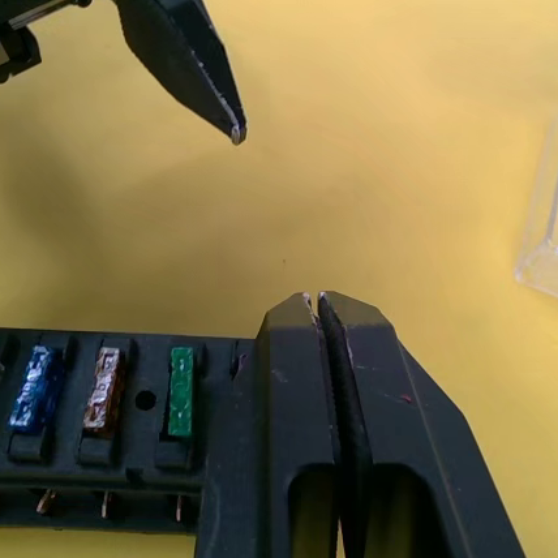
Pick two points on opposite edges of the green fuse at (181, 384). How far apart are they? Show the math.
Real size ≈ 2.2 cm
Endpoints: (180, 437), (182, 347)
Apparent size = √((182 - 180)² + (437 - 347)²) = 90 px
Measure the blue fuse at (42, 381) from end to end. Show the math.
Real size ≈ 2.0 cm
Endpoints: (26, 432), (53, 349)
Apparent size = √((53 - 26)² + (432 - 349)²) = 87 px
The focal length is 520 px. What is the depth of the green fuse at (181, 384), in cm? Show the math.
Distance = focal length × real size / apparent size = 520 × 2.2 / 90 = 12.7 cm
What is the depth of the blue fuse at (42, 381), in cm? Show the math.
Distance = focal length × real size / apparent size = 520 × 2.0 / 87 = 12.0 cm
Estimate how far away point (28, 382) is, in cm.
12.0
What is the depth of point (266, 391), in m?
0.07
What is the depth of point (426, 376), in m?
0.07
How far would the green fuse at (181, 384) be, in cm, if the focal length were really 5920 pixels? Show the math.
Distance = focal length × real size / apparent size = 5920 × 2.2 / 90 = 144.7 cm
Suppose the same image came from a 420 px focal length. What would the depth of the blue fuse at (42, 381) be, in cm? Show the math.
Distance = focal length × real size / apparent size = 420 × 2.0 / 87 = 9.7 cm
